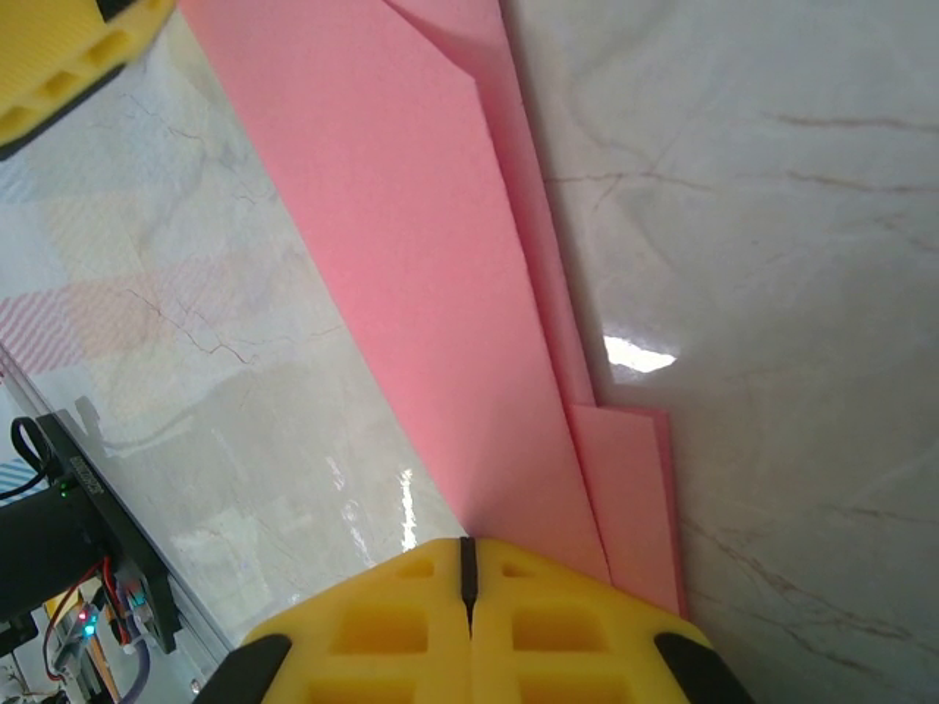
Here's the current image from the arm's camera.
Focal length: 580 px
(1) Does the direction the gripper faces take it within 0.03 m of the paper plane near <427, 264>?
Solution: Nope.
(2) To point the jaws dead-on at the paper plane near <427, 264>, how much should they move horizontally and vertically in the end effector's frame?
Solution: 0.006 m left / 0.048 m up.
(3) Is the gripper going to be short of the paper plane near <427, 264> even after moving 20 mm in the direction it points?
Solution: Nope.
